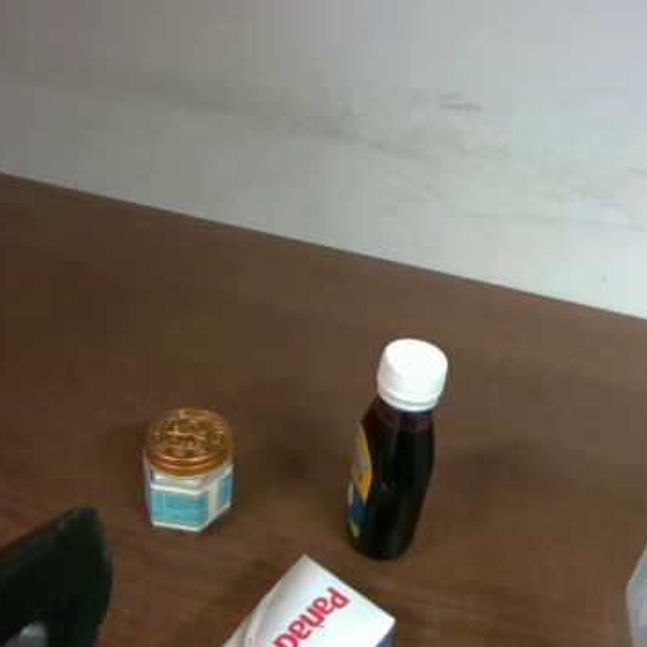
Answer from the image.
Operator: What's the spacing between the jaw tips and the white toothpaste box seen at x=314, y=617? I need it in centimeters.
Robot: 16.4 centimeters.
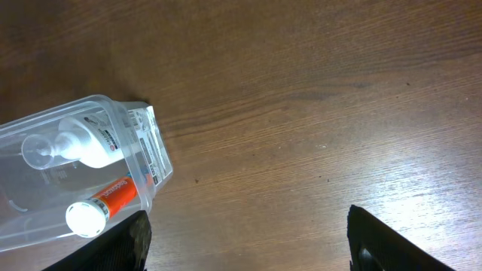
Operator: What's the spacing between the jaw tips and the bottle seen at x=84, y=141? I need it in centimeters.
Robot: 20.1 centimeters.
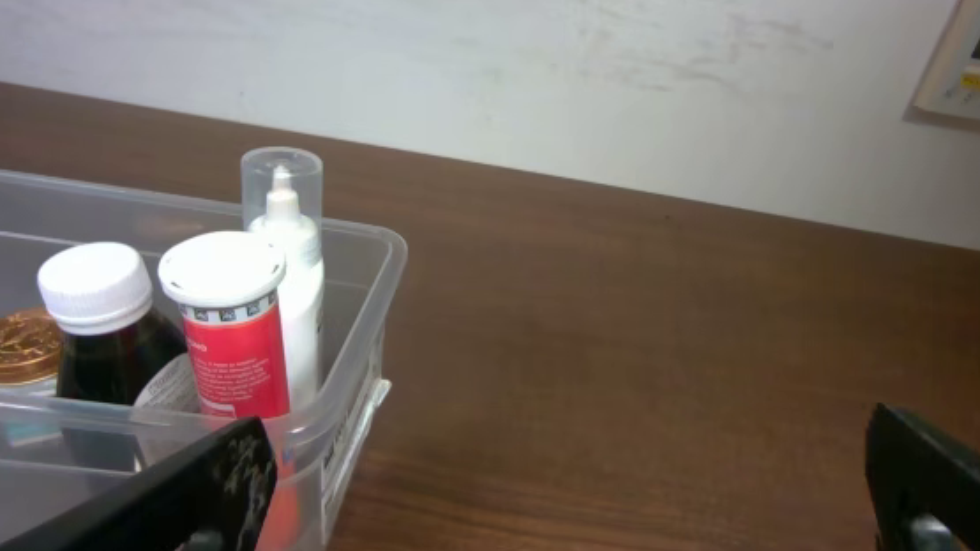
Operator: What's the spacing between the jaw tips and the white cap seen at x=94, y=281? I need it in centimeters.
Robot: 18.2 centimeters.
